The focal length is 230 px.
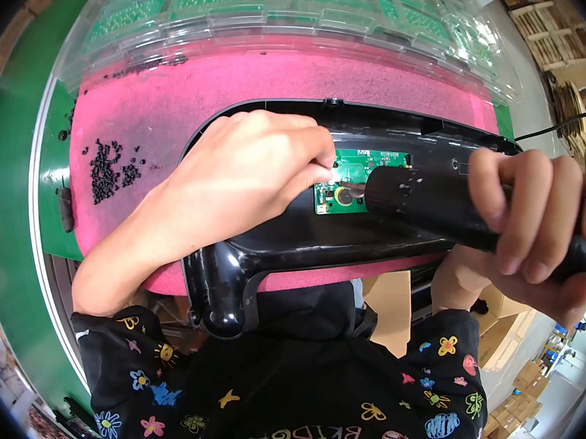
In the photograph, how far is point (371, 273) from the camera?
23.2cm

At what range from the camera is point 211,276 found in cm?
20.0

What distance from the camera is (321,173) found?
0.174 meters

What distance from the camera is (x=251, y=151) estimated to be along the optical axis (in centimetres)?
11.1

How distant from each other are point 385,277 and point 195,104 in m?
0.555

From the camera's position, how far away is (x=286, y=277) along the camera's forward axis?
220 mm

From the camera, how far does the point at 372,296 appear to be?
56.8 centimetres

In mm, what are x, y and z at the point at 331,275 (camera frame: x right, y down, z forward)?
(39, 57, 225)

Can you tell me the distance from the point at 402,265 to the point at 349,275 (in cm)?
6.7

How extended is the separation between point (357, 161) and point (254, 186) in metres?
0.126

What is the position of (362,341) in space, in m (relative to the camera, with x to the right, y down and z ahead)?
(0.115, 0.203, 0.327)

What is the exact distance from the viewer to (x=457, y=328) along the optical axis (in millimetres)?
212

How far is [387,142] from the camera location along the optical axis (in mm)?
210

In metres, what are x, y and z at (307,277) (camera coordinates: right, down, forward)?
(0.014, 0.058, 0.221)

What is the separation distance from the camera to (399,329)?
51.5 centimetres
